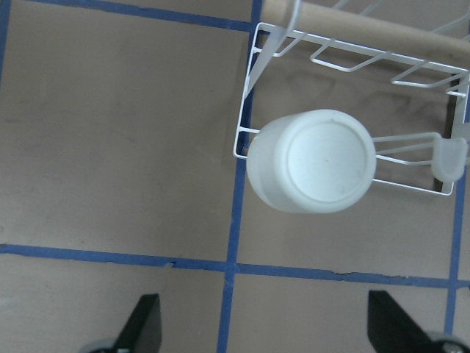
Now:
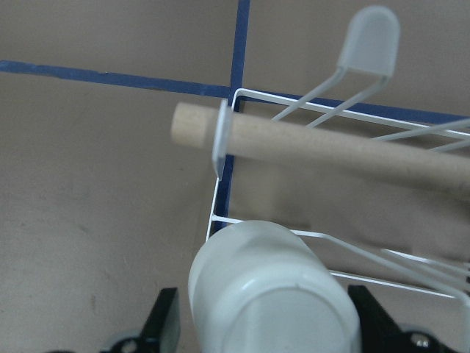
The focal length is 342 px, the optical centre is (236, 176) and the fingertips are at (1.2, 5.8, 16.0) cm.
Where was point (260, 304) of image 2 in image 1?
[307, 134]
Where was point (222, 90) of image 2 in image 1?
[244, 25]
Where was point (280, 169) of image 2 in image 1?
[291, 90]
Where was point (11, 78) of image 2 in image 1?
[64, 10]
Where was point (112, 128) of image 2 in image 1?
[153, 54]
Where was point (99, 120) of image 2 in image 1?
[142, 48]
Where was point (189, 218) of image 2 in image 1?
[219, 130]
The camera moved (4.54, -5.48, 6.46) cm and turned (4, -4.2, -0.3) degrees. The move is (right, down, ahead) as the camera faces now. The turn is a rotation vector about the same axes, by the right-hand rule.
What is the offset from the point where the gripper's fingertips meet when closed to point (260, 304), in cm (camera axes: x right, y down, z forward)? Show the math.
Match in image 1: (307, 134)
Lens distortion: small
With the camera's turn undone = (307, 134) rotated by (-4, 4.2, 0.3) degrees = (333, 158)
Shift in y = 158 - 304 = -146 px
Pixels from centre = 158 - 176 = -18 px
Depth = (focal length * move down - pixels from centre * move ahead) / shift = (342 * (-5.48) - (-18) * 6.46) / (-146) = (-1874.16 - (-116.28)) / (-146) = -1757.88 / (-146) = 12.0 cm
Right of the camera = (x - centre x) * depth / focal length = (260 - 236) * 12.0 / 342 = 0.8 cm
Down from the camera = (y - centre y) * depth / focal length = (304 - 176) * 12.0 / 342 = 4.5 cm
From the fingertips = (right, down, depth) - fingertips = (0.8, 4.5, 12.0) - (1.2, 5.8, 16.0) = (-0.4, -1.3, -4.0) cm
Between the fingers? maybe
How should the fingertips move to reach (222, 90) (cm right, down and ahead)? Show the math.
Match in image 1: (244, 25)
Lens distortion: small
With the camera's turn undone = (244, 25) rotated by (-4, 4.2, 0.3) degrees = (269, 52)
Shift in x = 269 - 222 = 47 px
Pixels from centre = 269 - 236 = 33 px
Depth = (focal length * move right - pixels from centre * move ahead) / shift = (342 * 4.54 - 33 * 6.46) / 47 = (1552.68 - 213.18) / 47 = 1339.5 / 47 = 28.5 cm
Right of the camera = (x - centre x) * depth / focal length = (222 - 236) * 28.5 / 342 = -1.2 cm
Down from the camera = (y - centre y) * depth / focal length = (90 - 176) * 28.5 / 342 = -7.2 cm
From the fingertips = (right, down, depth) - fingertips = (-1.2, -7.2, 28.5) - (1.2, 5.8, 16.0) = (-2.4, -13.0, 12.5) cm
Between the fingers? no
